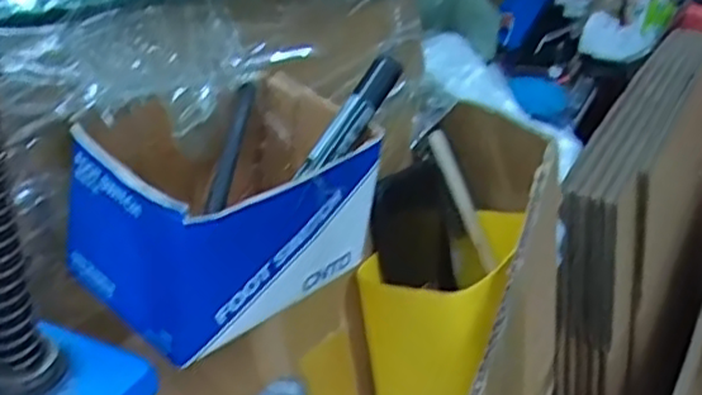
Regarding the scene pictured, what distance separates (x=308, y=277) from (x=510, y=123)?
10.76 inches

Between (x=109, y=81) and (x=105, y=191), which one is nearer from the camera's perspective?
(x=105, y=191)

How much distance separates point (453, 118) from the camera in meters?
0.60

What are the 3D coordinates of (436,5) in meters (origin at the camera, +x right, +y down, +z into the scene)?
(0.118, -0.266, 1.028)

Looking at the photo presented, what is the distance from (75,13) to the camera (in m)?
0.30

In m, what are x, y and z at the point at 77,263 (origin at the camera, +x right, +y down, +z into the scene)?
(-0.119, 0.029, 0.325)

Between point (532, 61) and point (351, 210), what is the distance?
97.3cm

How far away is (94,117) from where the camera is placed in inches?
12.23

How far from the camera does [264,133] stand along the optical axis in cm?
39.2

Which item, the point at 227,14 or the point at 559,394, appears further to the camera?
the point at 559,394

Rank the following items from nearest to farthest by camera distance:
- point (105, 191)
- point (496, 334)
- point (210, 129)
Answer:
1. point (105, 191)
2. point (210, 129)
3. point (496, 334)

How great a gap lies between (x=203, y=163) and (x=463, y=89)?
722 millimetres

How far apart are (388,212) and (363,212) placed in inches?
6.56

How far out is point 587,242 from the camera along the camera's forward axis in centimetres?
77.8

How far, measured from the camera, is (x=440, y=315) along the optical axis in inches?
18.51

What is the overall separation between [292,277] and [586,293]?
1.822 ft

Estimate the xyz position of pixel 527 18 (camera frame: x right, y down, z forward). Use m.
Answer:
(0.269, -0.273, 1.129)

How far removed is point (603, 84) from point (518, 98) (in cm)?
41.7

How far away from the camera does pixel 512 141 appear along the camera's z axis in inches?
22.22

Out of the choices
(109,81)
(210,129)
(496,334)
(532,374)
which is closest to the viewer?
(109,81)

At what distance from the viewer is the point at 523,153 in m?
0.56

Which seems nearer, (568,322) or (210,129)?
(210,129)

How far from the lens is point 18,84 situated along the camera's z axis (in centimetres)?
29.7
